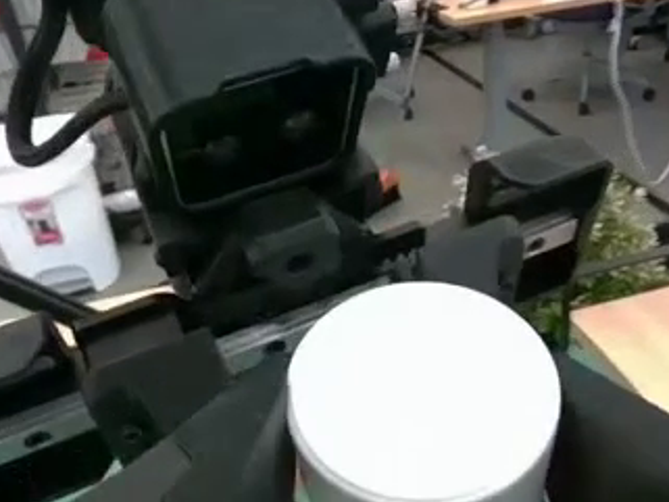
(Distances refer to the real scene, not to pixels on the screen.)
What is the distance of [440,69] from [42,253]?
2.783m

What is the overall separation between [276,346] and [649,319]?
34.3 cm

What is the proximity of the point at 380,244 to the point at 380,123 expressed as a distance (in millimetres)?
3432

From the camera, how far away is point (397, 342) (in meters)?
0.092

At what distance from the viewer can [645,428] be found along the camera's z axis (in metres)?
0.076

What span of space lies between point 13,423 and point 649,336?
1.257 feet

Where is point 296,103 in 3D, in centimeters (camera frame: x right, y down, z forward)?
(-0.8, -3.2, 14.5)

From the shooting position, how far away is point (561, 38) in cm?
437.9

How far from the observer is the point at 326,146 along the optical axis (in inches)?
6.43

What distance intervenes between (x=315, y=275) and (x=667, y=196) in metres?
2.740

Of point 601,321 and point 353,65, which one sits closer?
point 353,65

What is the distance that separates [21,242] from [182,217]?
2299 mm

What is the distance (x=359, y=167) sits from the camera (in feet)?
0.585

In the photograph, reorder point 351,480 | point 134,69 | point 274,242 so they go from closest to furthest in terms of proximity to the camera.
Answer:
point 351,480, point 134,69, point 274,242

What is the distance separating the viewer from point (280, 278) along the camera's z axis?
0.169 m

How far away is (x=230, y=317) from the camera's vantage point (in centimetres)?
16.9

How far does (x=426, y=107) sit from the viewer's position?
3.657 metres

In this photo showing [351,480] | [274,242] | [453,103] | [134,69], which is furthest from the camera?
[453,103]

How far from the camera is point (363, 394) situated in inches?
3.41

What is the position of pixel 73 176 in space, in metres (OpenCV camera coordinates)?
(-0.852, -0.244, 2.214)

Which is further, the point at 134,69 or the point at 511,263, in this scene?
the point at 511,263

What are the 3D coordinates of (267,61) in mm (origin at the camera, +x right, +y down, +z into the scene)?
(-13, -38, 136)

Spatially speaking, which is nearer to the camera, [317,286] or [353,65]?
[353,65]
